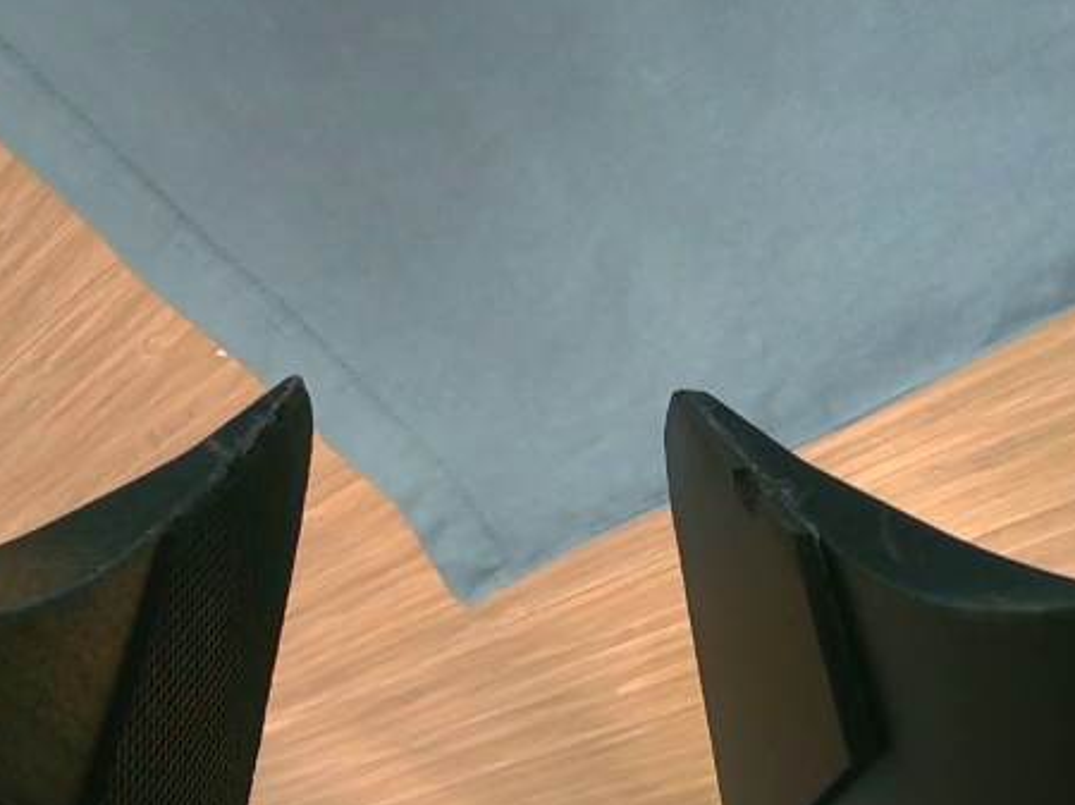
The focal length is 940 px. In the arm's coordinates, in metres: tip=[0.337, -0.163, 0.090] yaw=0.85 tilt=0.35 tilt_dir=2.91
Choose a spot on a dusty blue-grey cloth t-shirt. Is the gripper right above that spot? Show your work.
Dusty blue-grey cloth t-shirt: at (531, 68)
Where the gripper would land: (554, 187)
Offset right in the picture ≈ -0.005 m
Offset up in the picture ≈ 0.029 m
Picture right, in the arm's axes = (cos(yaw), sin(yaw)) = (cos(0.85), sin(0.85)) = (0.660, 0.751)
Picture up, in the arm's axes = (-sin(yaw), cos(yaw)) = (-0.751, 0.660)
Move = offset right * picture right + offset up * picture up = -0.005 * (0.660, 0.751) + 0.029 * (-0.751, 0.660) = (-0.025, 0.015) m
Target = tip + move = (0.337, -0.163) + (-0.025, 0.015) = (0.312, -0.148) m
Distance to move = sqrt((-0.025)^2 + 0.015^2) = 0.029 m
Lined up (within 0.02 m)? 0.029 >= 0.02, so no
